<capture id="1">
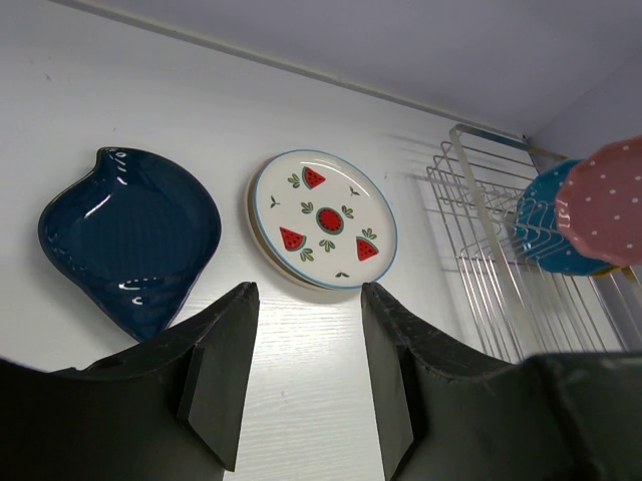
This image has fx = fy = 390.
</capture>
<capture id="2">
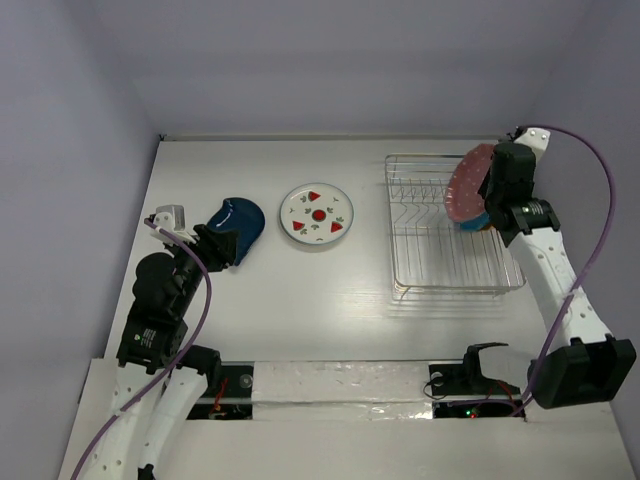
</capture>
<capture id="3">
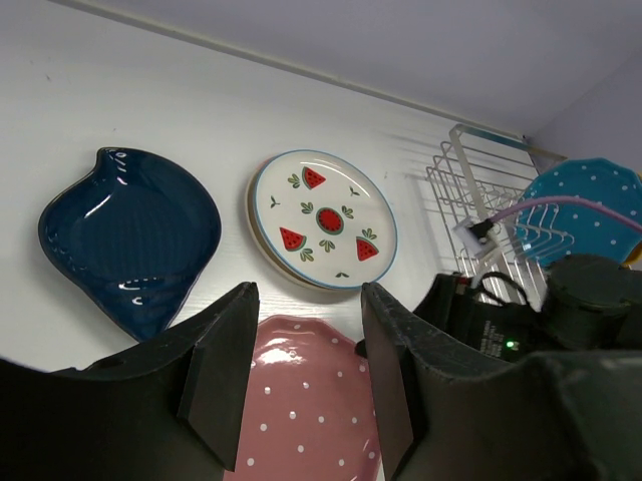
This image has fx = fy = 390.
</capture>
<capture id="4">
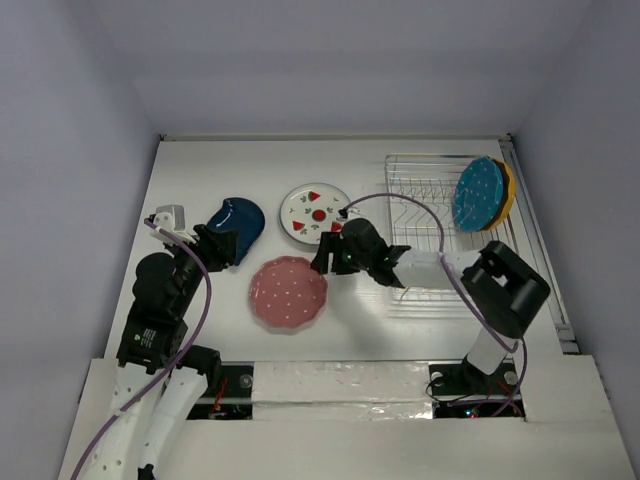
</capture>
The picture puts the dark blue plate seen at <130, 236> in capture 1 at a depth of 37.8 cm.
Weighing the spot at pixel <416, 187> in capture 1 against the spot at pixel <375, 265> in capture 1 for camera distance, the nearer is the spot at pixel <375, 265> in capture 1.
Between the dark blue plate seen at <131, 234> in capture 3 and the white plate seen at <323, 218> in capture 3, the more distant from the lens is the white plate.
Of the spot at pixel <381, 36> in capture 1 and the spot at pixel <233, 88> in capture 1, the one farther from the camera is the spot at pixel <381, 36> in capture 1.
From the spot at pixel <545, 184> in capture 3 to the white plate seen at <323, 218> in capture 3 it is 42.3 cm.
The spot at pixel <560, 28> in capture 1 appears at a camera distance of 71.1 cm.
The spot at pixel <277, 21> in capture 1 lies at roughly 62.2 cm from the camera.
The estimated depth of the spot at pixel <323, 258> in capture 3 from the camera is 47.6 cm.
